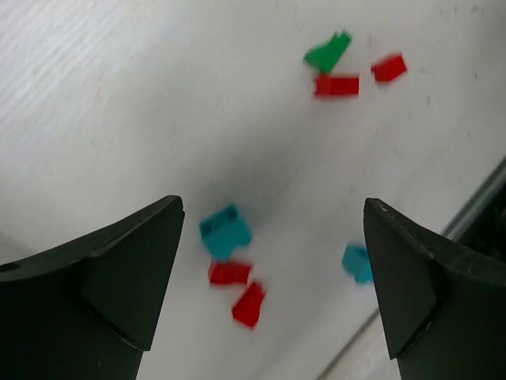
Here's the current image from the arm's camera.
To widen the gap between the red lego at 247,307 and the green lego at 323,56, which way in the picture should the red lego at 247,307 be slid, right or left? left
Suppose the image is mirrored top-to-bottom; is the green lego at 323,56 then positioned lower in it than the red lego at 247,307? yes
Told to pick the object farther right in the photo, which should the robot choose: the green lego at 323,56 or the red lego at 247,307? the green lego
